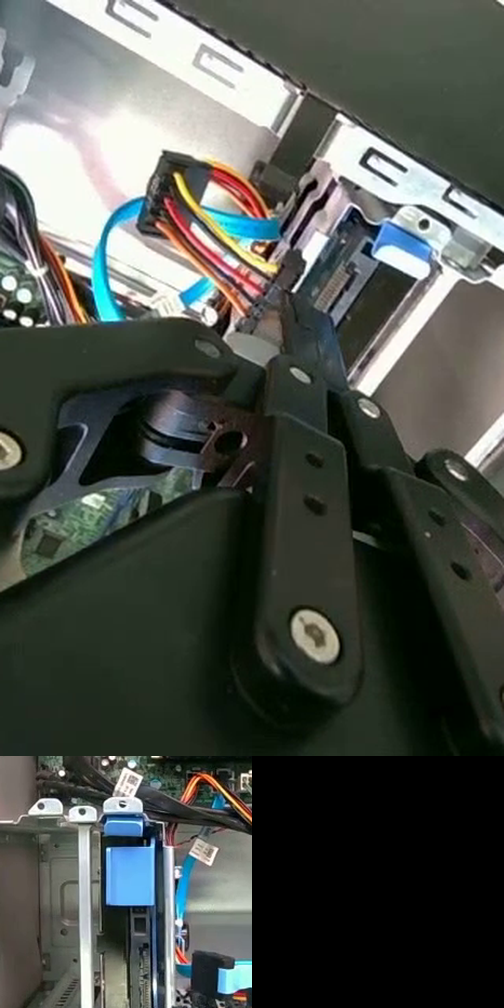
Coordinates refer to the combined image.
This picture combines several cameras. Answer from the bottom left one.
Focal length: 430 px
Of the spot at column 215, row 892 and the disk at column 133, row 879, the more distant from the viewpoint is the spot at column 215, row 892.
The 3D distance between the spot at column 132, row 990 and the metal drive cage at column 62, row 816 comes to 8.7 cm.
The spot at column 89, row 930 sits 19.8 cm from the camera.
